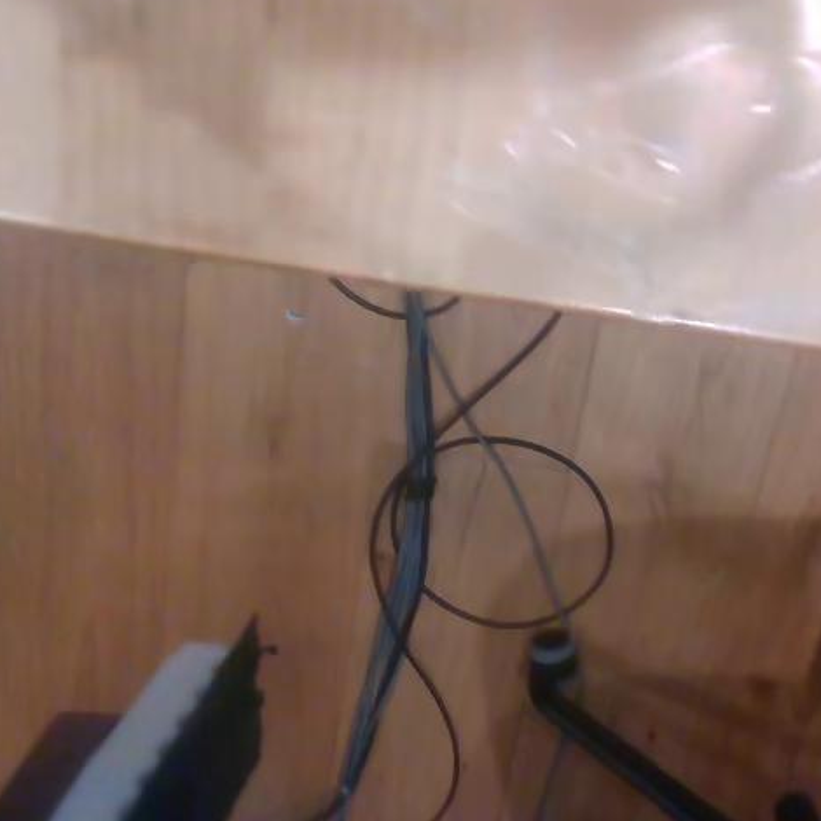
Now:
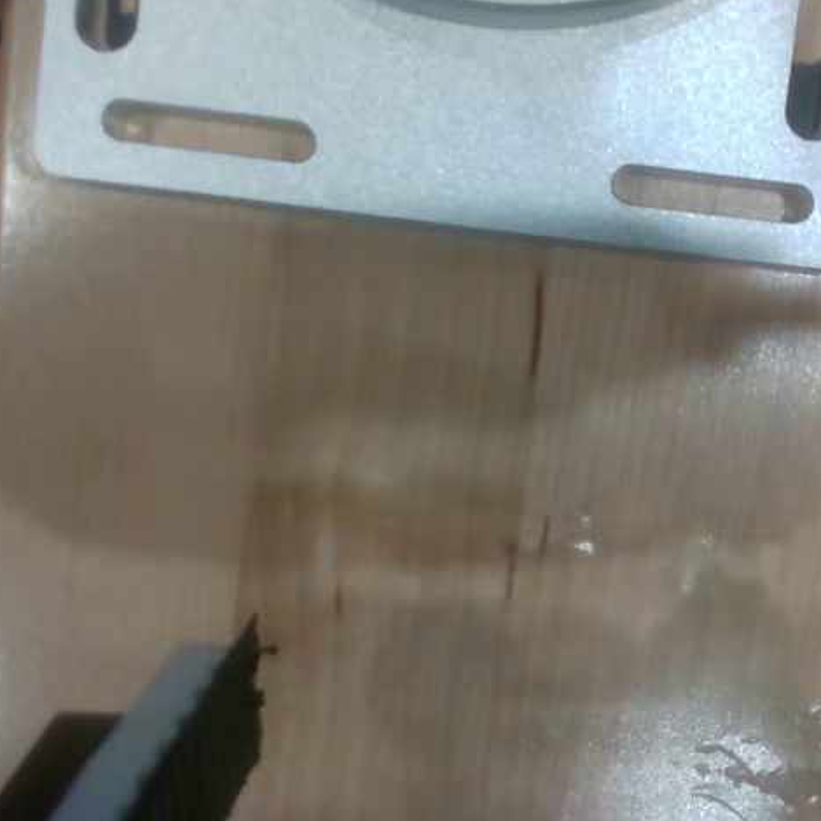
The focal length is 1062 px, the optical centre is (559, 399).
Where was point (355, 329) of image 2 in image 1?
out of view
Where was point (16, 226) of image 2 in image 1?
out of view
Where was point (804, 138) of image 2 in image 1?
out of view
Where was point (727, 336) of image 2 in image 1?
out of view
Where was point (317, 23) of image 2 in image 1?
out of view
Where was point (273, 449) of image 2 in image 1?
out of view
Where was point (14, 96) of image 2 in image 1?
out of view
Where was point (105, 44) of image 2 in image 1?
out of view
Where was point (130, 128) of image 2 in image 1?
out of view
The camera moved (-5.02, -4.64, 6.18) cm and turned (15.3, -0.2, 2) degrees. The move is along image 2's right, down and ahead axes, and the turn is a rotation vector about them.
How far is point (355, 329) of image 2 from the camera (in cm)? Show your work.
Same point in image 1: out of view, so can't triangulate
Depth ≈ 16.5 cm
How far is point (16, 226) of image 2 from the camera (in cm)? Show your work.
Same point in image 1: out of view, so can't triangulate
Depth ≈ 16.0 cm
